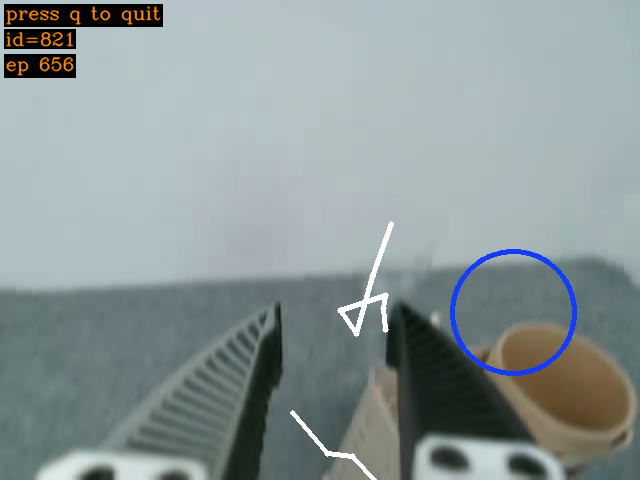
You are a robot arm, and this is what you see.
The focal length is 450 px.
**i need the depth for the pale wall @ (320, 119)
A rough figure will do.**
0.43 meters.

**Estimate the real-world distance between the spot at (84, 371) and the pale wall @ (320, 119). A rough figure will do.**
0.31 meters.

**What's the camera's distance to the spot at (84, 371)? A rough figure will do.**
0.39 meters.

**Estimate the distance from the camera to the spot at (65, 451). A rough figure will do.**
0.34 meters.

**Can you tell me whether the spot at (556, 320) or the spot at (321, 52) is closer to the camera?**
The spot at (321, 52).

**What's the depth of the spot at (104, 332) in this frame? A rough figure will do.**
0.43 meters.

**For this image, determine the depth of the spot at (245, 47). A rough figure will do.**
0.36 meters.

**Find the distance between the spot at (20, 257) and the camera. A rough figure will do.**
0.40 meters.

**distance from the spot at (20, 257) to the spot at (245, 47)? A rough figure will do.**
0.27 meters.

